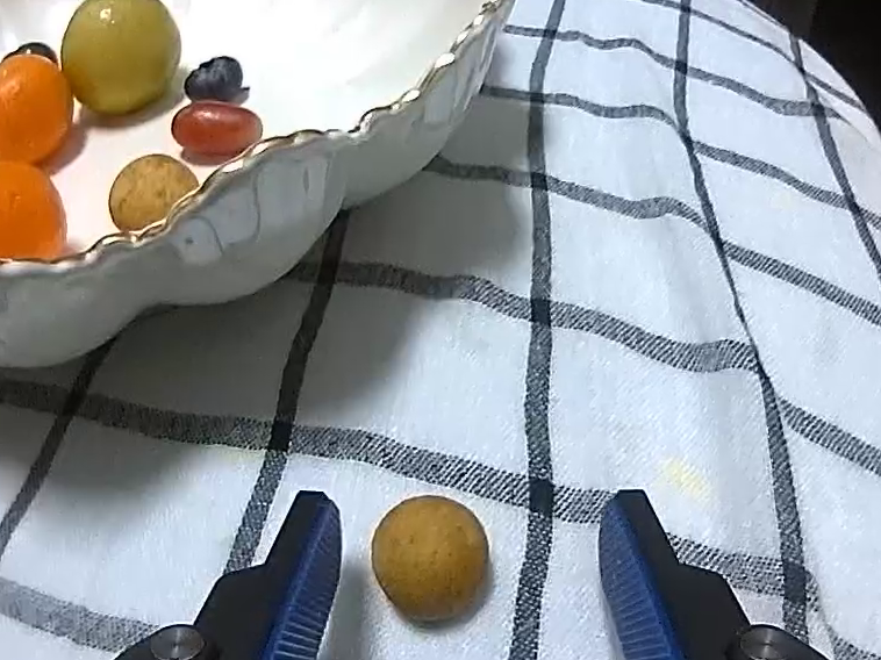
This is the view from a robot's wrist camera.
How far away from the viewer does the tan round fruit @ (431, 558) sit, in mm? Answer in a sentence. In camera coordinates, the tan round fruit @ (431, 558) has a depth of 120 mm.
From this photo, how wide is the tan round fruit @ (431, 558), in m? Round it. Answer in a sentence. The tan round fruit @ (431, 558) has a width of 0.02 m.
